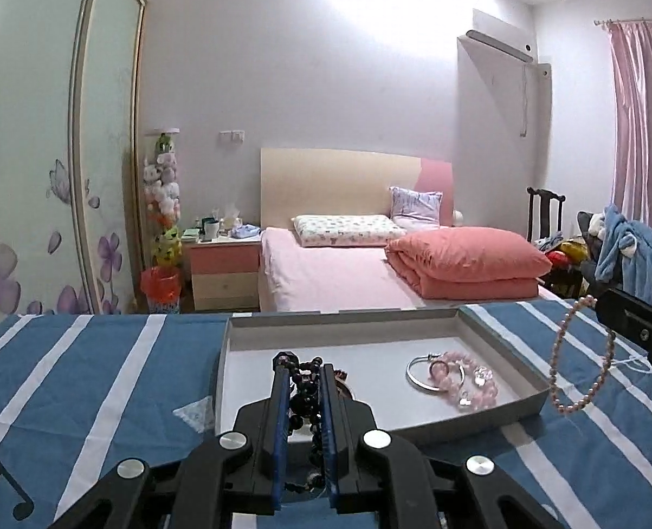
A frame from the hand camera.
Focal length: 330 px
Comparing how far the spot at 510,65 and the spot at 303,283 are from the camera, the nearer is the spot at 303,283.
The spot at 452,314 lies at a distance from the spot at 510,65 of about 313 cm.
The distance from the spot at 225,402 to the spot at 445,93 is 274 cm.
